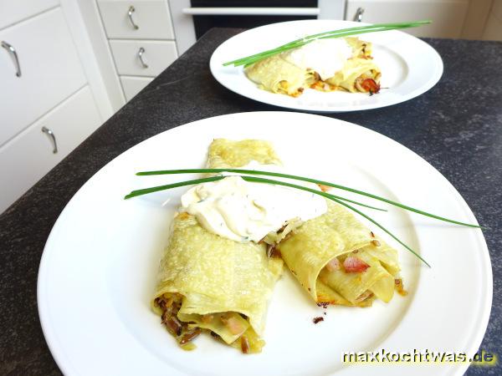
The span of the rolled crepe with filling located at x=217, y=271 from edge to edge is eight centimetres.
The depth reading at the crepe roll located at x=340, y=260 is thirty-eight centimetres.
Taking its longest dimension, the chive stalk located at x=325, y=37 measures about twenty-one centimetres.
